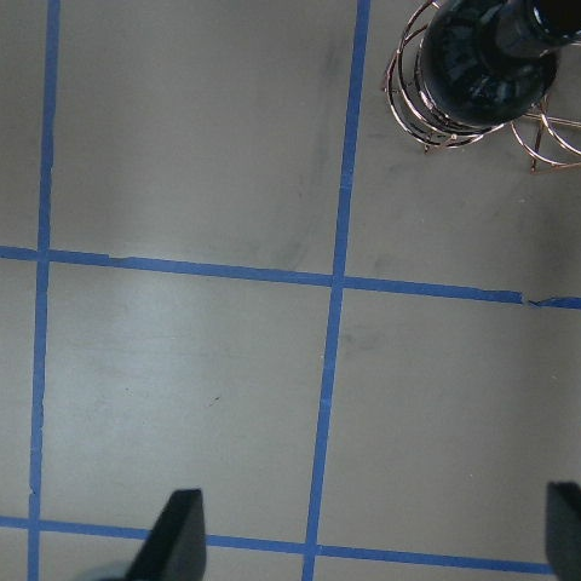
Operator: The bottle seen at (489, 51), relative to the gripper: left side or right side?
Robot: The answer is right.
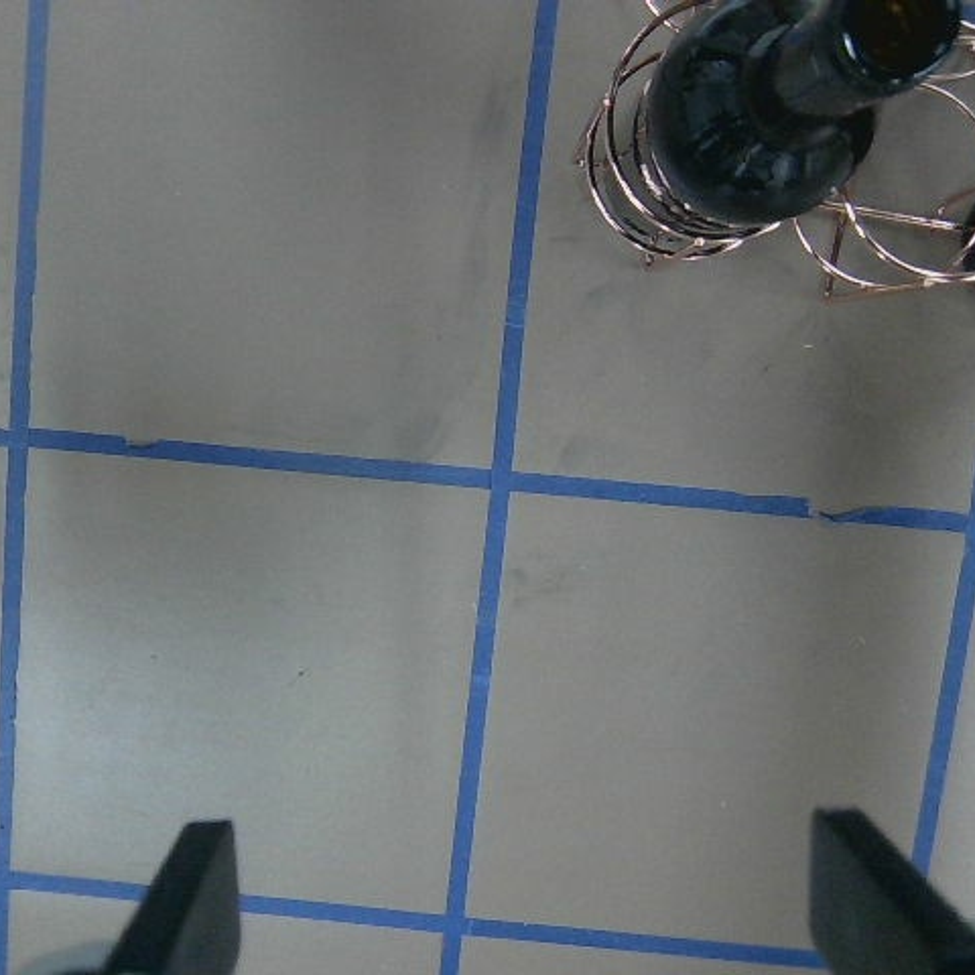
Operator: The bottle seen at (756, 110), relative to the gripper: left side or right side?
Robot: The answer is right.
